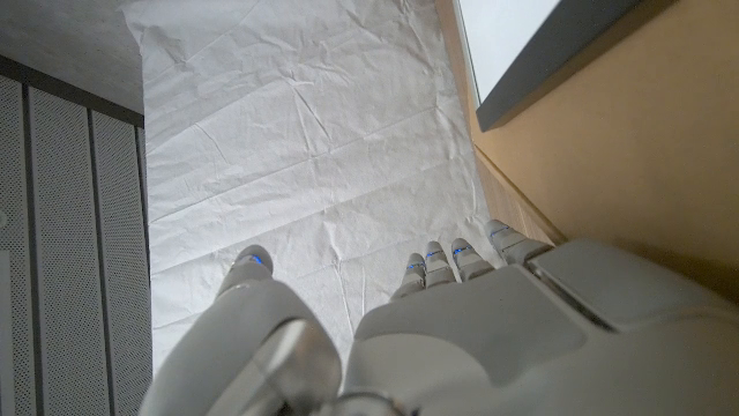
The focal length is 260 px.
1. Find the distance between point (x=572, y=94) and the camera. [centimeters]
8 cm
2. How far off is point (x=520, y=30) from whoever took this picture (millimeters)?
87 mm
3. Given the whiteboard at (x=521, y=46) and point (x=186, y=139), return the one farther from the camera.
point (x=186, y=139)
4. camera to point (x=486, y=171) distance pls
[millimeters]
445 mm
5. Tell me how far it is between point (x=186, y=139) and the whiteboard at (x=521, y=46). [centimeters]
81 cm
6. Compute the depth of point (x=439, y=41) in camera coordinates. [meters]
0.54 m
